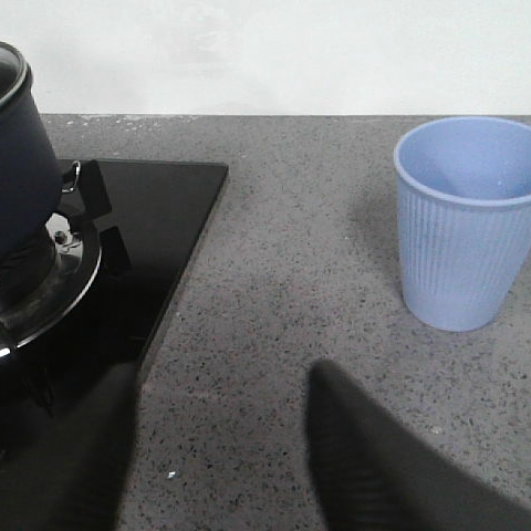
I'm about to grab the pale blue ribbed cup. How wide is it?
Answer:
Roughly 7.5cm
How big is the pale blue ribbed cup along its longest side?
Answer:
Roughly 11.9cm
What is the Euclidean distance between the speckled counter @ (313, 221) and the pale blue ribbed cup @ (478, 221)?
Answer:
Roughly 17.7cm
